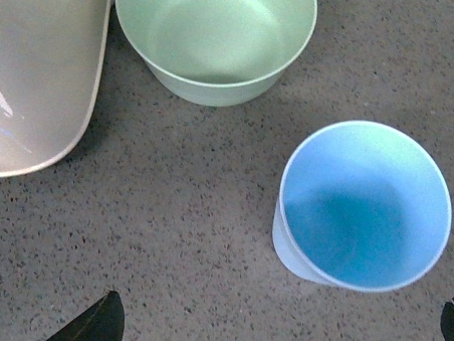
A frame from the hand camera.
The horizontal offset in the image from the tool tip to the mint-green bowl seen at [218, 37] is 2.6 centimeters left.
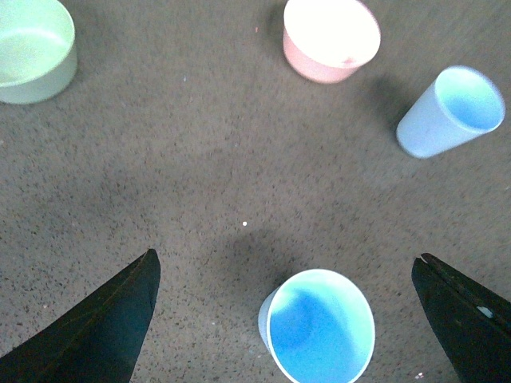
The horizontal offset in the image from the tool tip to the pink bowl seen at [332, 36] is 9.3 centimeters right.
